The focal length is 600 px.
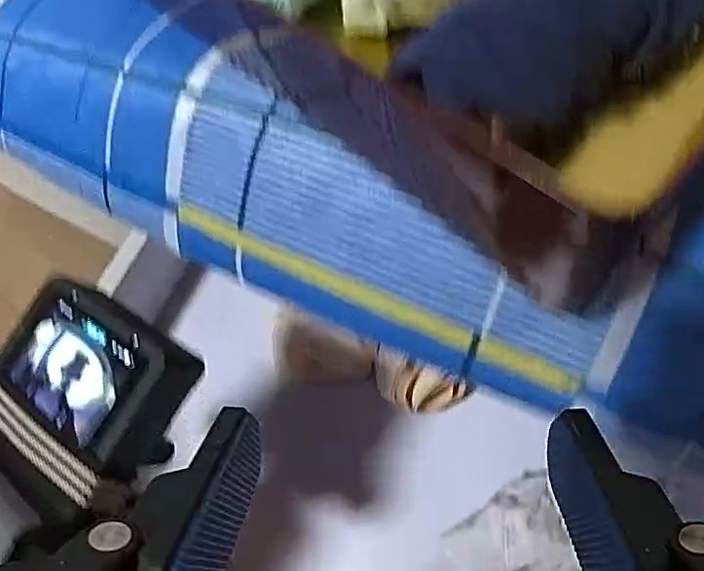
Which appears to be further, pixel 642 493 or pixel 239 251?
pixel 239 251

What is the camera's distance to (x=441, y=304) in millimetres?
197

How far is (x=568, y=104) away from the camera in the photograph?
15.7 cm

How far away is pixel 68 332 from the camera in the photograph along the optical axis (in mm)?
240

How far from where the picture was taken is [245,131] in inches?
8.38

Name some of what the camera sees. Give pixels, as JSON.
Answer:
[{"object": "gold-lined tray", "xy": [660, 156]}]

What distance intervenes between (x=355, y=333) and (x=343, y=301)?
14mm

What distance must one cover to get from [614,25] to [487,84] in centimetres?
5.1

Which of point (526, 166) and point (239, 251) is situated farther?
point (239, 251)

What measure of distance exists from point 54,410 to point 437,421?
272 mm

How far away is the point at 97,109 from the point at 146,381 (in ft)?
0.40

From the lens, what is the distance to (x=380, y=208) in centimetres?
19.6

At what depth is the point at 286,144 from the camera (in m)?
0.21

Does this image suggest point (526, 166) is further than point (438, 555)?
No

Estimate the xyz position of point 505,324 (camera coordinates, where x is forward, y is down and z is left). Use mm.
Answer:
(189, 13, -50)

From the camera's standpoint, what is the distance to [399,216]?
0.19 meters

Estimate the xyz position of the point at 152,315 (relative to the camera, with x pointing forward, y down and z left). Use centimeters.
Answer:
(47.0, 2.5, 16.3)

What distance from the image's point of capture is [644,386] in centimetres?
17.4
